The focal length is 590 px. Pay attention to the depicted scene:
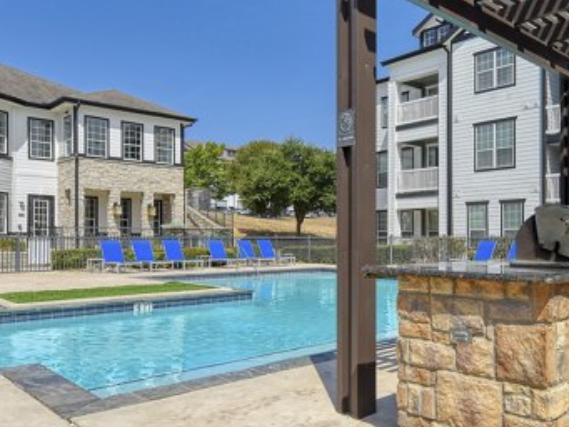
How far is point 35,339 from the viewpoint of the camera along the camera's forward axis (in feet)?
31.3

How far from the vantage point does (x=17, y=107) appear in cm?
2417

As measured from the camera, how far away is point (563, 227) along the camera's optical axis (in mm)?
3267

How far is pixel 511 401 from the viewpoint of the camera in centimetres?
280

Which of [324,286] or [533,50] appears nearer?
[533,50]

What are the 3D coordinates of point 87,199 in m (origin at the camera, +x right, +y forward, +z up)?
(-8.36, 25.73, 0.65)

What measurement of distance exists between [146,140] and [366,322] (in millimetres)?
23599

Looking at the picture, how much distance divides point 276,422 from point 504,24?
427cm

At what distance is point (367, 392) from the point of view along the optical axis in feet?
13.9

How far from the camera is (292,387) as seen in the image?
4.99 m

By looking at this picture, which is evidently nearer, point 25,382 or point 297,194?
point 25,382

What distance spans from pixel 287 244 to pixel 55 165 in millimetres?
10267

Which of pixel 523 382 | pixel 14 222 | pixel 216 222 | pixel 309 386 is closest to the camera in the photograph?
pixel 523 382

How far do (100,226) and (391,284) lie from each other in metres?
14.2

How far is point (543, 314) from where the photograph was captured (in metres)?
2.66

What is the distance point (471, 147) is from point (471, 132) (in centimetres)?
60

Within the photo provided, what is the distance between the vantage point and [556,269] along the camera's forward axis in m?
3.08

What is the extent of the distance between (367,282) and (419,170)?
70.2 feet

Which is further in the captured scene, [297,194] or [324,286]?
[297,194]

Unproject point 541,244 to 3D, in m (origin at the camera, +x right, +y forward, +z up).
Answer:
(1.51, 3.36, -0.18)

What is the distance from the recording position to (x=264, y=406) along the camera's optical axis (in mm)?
4489

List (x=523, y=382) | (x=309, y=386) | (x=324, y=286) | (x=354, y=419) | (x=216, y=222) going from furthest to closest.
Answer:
(x=216, y=222), (x=324, y=286), (x=309, y=386), (x=354, y=419), (x=523, y=382)

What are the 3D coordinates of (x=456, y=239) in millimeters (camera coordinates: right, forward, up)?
(6183, 20777, -918)
